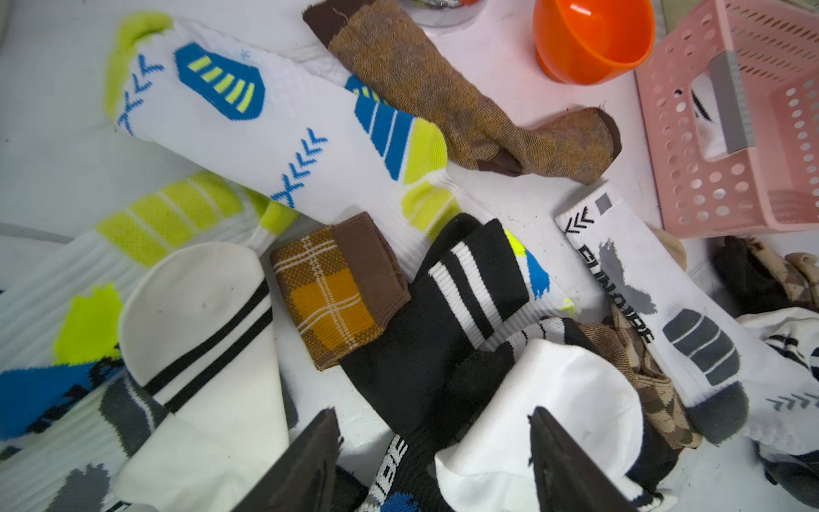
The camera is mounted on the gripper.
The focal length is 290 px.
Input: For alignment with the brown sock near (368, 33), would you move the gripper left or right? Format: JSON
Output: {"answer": "left"}
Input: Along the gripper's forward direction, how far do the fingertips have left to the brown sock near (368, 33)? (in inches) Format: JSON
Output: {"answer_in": 6.6}
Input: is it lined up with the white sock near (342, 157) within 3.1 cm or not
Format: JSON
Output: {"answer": false}
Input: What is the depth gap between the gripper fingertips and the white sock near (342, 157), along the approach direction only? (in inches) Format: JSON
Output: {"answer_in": 5.2}
